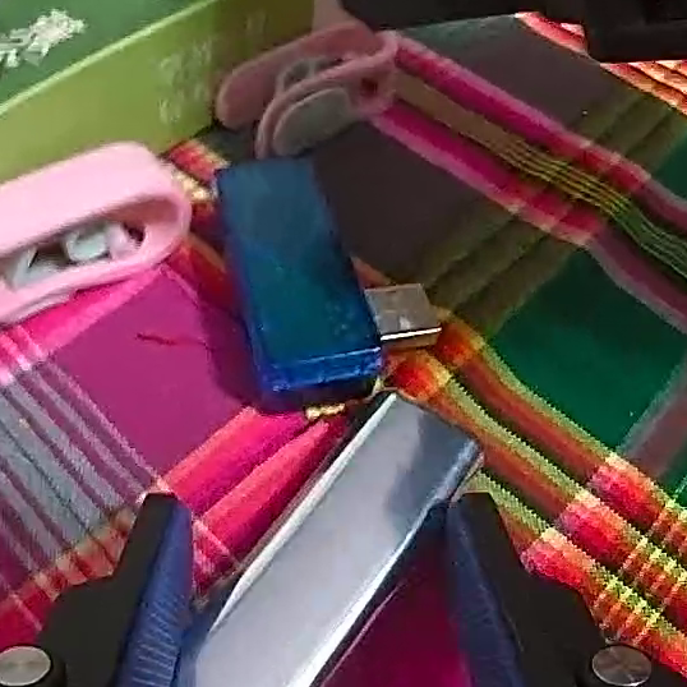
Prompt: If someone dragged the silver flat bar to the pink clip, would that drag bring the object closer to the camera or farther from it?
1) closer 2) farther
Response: 2)

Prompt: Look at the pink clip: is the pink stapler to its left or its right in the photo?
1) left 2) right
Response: 1)

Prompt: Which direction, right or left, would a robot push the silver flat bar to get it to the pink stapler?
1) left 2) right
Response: 1)

